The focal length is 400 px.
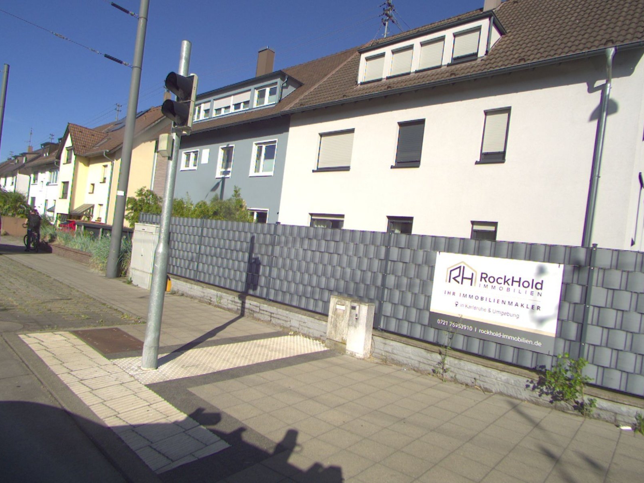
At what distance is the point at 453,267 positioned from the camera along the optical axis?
5377mm

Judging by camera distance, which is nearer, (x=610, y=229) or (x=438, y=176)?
(x=610, y=229)

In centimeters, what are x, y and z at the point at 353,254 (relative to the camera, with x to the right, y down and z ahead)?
(50, 20, 643)

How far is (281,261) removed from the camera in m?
7.48

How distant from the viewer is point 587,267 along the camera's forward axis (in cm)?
441

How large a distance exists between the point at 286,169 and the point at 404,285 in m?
11.1

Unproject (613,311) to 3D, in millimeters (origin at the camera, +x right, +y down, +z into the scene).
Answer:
(3068, 714, 4272)

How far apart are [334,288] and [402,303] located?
50.1 inches

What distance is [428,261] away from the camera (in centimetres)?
560

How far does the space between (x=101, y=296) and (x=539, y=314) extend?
8.22m

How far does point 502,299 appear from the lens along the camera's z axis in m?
4.96

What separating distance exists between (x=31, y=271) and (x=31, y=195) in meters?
38.9

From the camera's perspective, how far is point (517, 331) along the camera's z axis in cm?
480

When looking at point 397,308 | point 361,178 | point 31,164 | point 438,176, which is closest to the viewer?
point 397,308

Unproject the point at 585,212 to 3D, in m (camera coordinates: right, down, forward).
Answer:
(6.05, -0.63, 9.36)

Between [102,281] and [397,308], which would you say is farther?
[102,281]

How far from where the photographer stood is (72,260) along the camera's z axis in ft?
47.6

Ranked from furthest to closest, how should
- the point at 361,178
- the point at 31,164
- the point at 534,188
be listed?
the point at 31,164 > the point at 361,178 > the point at 534,188

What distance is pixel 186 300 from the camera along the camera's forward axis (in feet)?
29.9

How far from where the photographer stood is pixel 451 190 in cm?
1145

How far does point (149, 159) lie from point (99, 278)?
2099 cm

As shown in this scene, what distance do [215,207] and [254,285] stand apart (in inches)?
303
